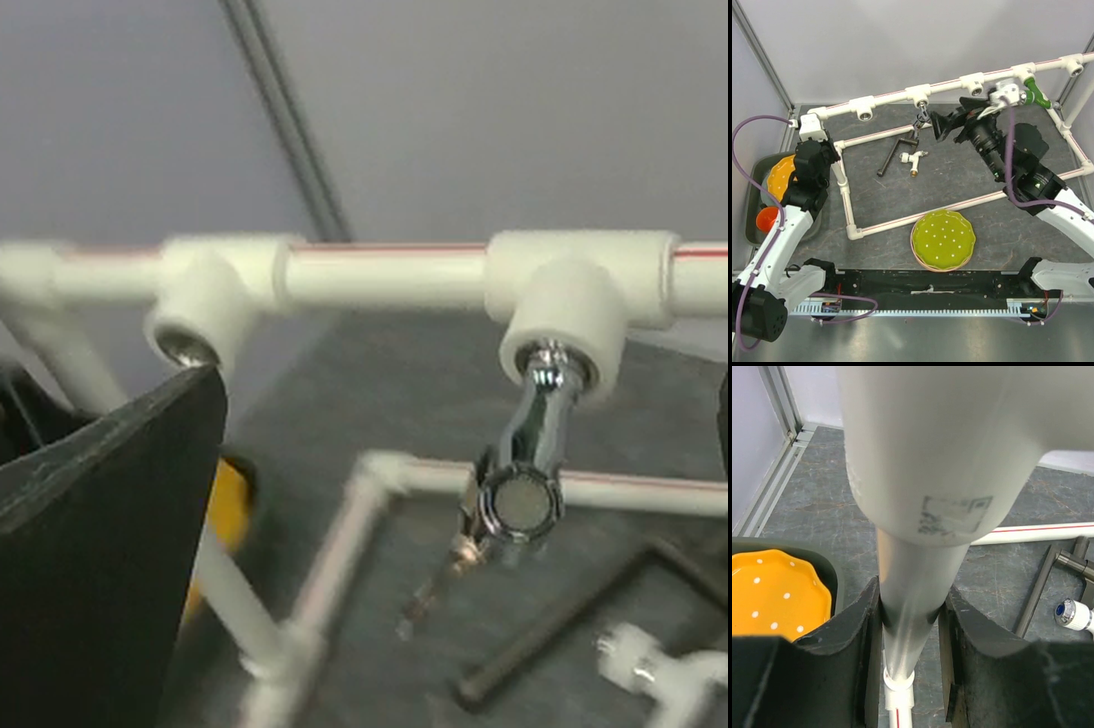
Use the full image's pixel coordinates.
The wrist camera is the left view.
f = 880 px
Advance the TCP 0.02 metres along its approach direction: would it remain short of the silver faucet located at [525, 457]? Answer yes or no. yes
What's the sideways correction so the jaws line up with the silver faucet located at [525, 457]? Approximately 15 millimetres right.
